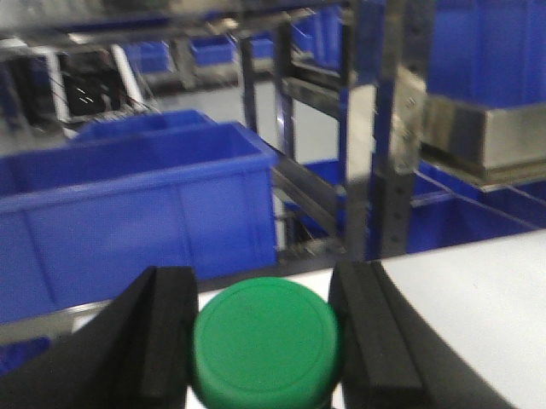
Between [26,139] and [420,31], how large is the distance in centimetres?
98.3

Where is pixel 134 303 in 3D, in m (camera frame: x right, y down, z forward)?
(-0.029, 0.026, 0.095)

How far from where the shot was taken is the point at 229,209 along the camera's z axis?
1.897ft

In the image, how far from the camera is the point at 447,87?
69.7 cm

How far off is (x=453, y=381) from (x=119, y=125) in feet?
4.016

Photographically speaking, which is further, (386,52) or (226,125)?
(226,125)

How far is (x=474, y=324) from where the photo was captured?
45.5cm

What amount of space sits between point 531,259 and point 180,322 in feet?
1.885

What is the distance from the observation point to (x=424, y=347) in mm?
82

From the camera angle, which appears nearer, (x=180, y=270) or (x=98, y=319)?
(x=98, y=319)

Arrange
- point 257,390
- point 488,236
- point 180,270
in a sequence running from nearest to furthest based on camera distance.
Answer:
point 257,390
point 180,270
point 488,236

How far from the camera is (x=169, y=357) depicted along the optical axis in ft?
0.284

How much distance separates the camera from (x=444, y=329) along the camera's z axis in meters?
0.452

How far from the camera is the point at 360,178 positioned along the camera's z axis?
62.0cm

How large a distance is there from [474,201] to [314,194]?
0.545 m

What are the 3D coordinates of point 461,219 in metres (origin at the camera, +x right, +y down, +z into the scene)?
(0.548, 0.092, 1.173)

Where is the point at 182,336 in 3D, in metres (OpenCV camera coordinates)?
(-0.018, 0.033, 0.095)

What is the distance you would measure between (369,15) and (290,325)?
0.497m

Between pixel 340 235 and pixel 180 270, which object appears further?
pixel 340 235

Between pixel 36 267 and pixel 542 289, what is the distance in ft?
2.011

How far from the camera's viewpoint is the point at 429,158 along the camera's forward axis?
25.21 inches

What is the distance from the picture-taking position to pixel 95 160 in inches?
32.14

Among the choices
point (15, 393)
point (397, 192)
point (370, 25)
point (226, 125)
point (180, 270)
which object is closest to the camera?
point (15, 393)
